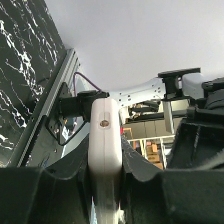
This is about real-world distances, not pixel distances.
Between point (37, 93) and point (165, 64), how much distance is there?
55.5 centimetres

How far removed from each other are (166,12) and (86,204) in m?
0.707

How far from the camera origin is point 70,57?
0.694 m

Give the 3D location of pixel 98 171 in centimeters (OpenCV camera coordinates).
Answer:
(-0.6, 2.7, 8.2)

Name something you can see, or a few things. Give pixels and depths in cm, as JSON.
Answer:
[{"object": "remote control", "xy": [105, 154], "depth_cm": 8.4}]

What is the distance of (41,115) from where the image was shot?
461mm

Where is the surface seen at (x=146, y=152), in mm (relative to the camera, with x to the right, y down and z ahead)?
(735, 865, 3864)

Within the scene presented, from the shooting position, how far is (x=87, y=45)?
73.4 centimetres

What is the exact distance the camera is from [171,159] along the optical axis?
19.8cm

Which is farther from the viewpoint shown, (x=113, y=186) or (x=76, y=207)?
(x=113, y=186)

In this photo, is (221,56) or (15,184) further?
(221,56)

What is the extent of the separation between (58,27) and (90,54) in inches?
6.40

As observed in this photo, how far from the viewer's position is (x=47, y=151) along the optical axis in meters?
0.456

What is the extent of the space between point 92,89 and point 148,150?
3249 millimetres

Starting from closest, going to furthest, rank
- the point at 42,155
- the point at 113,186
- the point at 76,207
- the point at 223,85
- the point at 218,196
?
the point at 218,196 → the point at 76,207 → the point at 113,186 → the point at 223,85 → the point at 42,155

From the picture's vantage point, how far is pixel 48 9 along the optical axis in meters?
0.587

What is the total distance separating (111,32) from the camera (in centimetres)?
69.2

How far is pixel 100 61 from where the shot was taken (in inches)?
31.07
